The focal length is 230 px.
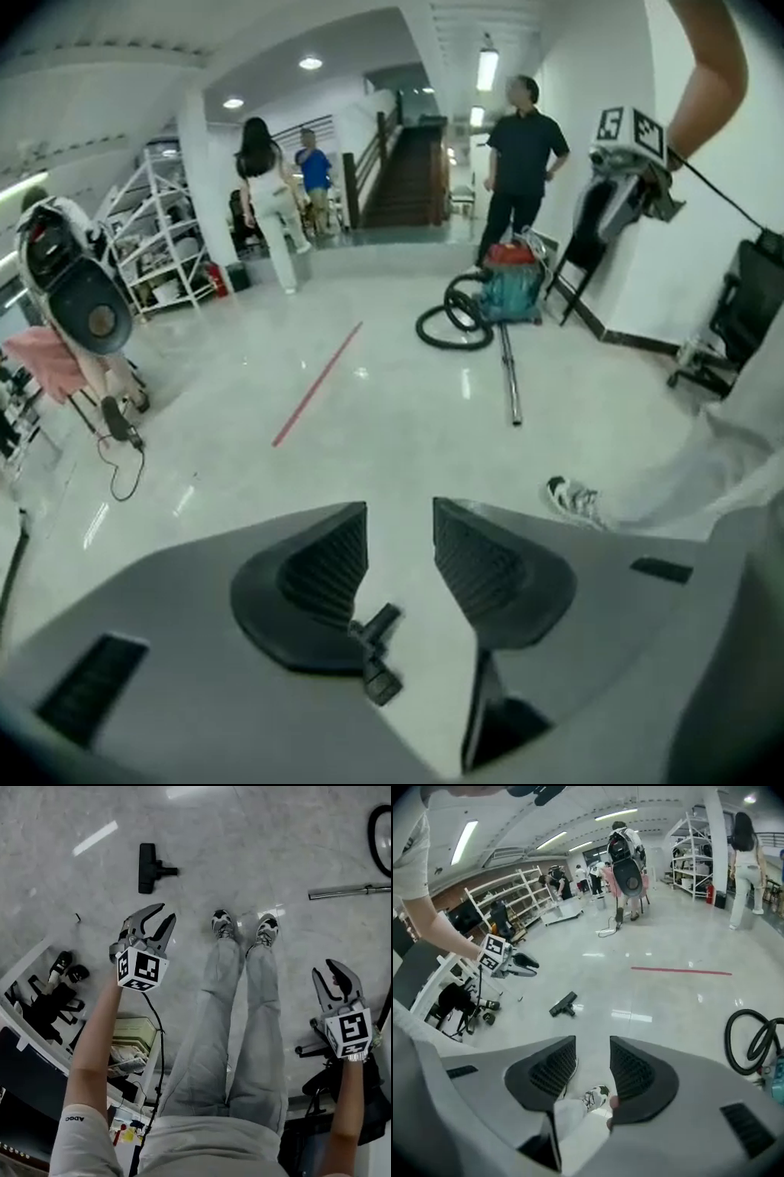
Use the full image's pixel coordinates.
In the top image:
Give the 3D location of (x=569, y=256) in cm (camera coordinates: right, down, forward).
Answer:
(119.2, -92.5, 119.1)

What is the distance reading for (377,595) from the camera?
432mm

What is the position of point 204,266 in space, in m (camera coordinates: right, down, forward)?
(-2.436, -1.592, 2.325)

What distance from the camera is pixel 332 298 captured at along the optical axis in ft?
5.883

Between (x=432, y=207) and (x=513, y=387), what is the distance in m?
3.604

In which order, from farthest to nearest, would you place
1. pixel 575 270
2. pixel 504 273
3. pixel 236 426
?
pixel 575 270, pixel 504 273, pixel 236 426

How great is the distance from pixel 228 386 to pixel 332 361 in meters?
0.566

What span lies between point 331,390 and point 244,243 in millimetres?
4435

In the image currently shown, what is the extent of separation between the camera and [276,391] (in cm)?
99.0

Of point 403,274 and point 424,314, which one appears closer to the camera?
point 424,314

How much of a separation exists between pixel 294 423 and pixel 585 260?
1.778 meters

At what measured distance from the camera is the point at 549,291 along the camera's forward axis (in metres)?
1.470

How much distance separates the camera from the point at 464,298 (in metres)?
1.033

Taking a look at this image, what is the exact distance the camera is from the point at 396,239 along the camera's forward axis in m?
2.174

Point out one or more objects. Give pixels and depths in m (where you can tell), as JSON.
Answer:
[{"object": "nozzle", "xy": [377, 643]}, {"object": "wand", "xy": [510, 374], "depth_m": 0.904}]

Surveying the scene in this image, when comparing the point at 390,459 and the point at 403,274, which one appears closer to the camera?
the point at 390,459

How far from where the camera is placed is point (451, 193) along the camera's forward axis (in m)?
3.961

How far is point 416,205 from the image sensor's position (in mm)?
3333
